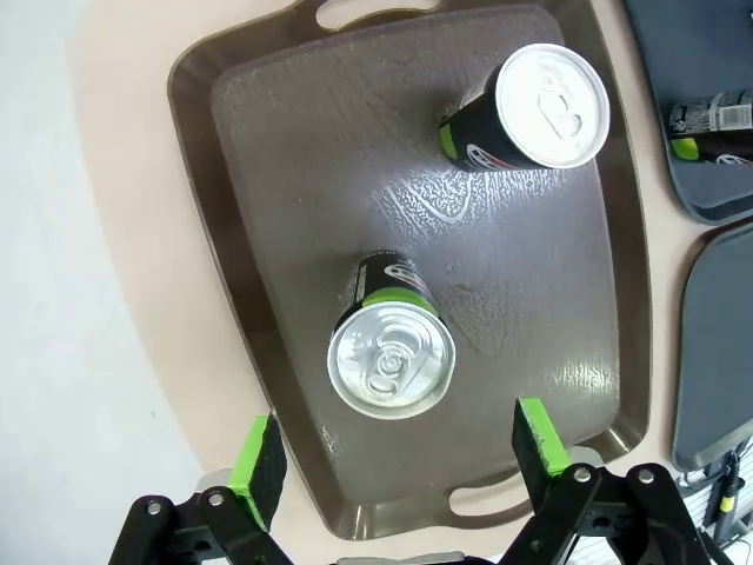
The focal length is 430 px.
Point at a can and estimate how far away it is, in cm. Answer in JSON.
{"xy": [391, 356], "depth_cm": 17.0}
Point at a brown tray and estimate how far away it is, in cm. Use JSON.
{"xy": [307, 123], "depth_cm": 25.4}
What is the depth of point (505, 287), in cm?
28.7
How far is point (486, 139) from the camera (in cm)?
17.6
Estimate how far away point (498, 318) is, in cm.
29.3
